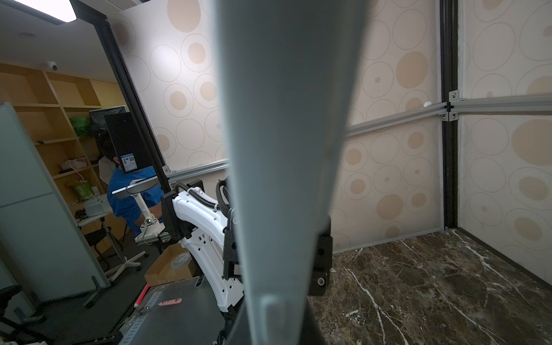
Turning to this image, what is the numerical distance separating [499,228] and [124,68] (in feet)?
4.184

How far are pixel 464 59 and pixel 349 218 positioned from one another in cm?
60.2

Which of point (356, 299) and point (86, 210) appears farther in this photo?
point (86, 210)

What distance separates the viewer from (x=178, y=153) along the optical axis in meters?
0.714

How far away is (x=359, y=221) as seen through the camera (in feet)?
2.552

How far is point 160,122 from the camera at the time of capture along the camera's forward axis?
686 millimetres

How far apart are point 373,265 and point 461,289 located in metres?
0.214

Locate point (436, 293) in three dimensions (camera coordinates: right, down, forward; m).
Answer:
(0.435, 0.311, 0.522)

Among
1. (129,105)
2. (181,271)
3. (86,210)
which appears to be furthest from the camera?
(86,210)

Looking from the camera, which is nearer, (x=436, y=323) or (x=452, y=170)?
(x=436, y=323)

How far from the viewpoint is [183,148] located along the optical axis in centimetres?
70.9

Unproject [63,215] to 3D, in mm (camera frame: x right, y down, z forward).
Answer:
(-2071, 407, 1879)

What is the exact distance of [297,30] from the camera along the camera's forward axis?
0.029 meters

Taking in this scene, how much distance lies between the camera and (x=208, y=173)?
0.726m

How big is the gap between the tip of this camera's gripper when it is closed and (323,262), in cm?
9.9

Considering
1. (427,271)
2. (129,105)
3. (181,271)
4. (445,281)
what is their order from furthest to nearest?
(181,271)
(129,105)
(427,271)
(445,281)

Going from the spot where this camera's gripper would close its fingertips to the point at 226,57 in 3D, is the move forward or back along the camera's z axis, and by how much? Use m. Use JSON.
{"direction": "back", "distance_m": 0.065}

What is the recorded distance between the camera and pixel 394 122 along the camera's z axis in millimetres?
662

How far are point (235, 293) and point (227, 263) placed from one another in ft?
1.132

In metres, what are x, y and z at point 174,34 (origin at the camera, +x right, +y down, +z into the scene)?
(-0.327, -0.408, 0.618)

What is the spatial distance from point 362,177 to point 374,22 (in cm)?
48.3

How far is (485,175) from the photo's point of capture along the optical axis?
0.599 metres

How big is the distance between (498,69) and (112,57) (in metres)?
1.114

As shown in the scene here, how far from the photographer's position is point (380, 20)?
611 mm

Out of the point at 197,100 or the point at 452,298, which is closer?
the point at 452,298

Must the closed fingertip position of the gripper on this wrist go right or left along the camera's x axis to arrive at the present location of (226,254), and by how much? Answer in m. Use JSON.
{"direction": "left", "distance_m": 0.046}

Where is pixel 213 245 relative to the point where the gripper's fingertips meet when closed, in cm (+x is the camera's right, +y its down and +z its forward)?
(-14.7, 11.4, 36.1)
